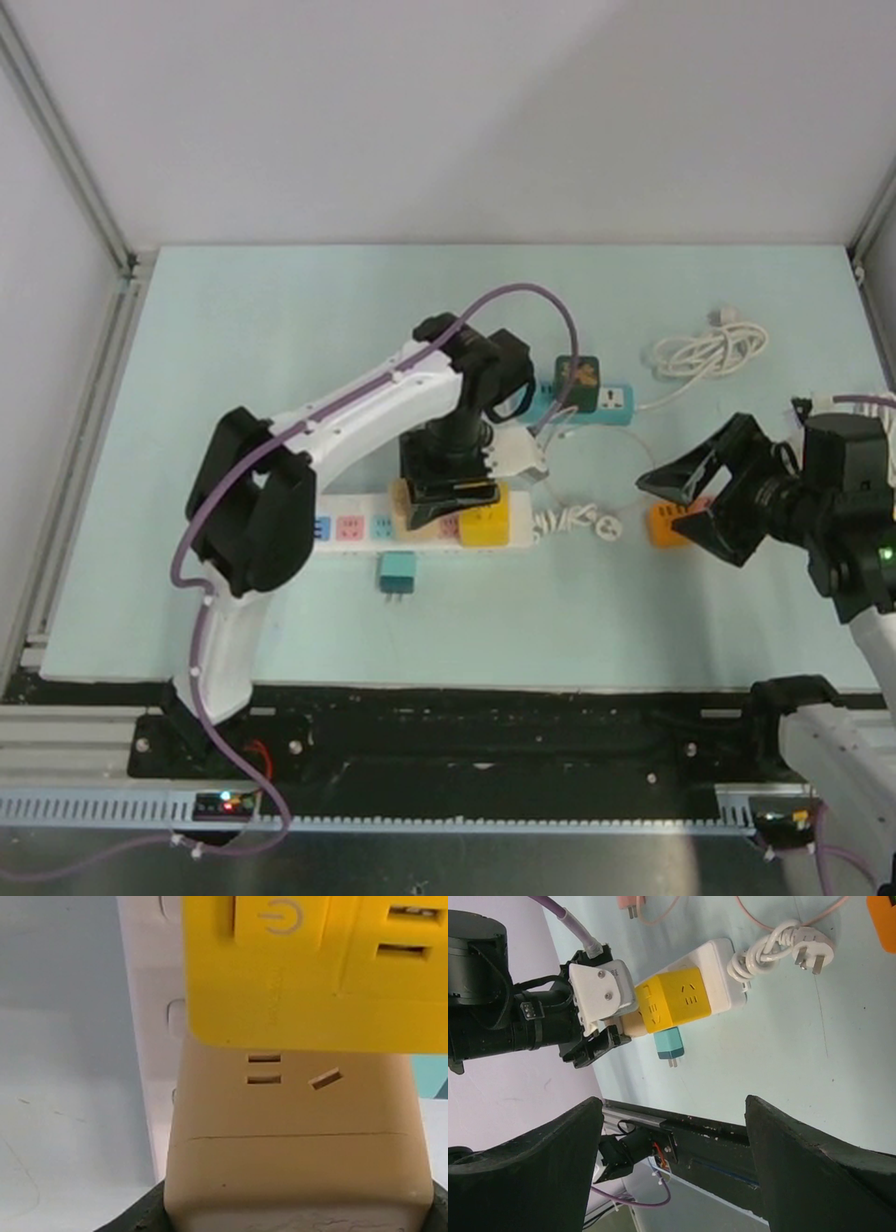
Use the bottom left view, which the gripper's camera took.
### Guess how far pixel (75,1087) is from the lens. Tell me briefly.
25.1 cm from the camera.

### what is distance of pixel (196,1137) to the camera
Tell me briefly.
Close to 11.5 cm.

### distance camera the beige adapter seen at (296,1165)
Tell me briefly.
Approximately 10.9 cm.

### Estimate how far from the lens pixel (241,1154) is. Tell me briefly.
Roughly 11.2 cm from the viewpoint.

### What depth does the camera see pixel (398,1058) at? Tell me briefly.
Around 12.2 cm.

### Which is farther from the spot the photo was taken from, pixel (238,1080) or pixel (107,991)? Tell me briefly.
Pixel (107,991), it's more distant.

### At what distance from the camera does pixel (83,1164) appear? Tell me briefly.
About 30.2 cm from the camera.

